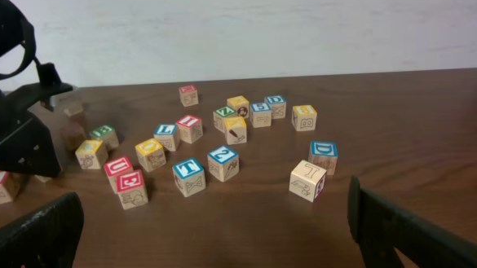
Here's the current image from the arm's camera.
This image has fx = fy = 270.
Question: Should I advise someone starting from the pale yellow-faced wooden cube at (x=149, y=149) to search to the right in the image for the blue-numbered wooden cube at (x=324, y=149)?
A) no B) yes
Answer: B) yes

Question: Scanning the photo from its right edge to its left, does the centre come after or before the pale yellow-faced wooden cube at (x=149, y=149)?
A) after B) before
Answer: B) before

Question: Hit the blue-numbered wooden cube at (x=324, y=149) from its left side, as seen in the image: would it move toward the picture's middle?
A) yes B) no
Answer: B) no

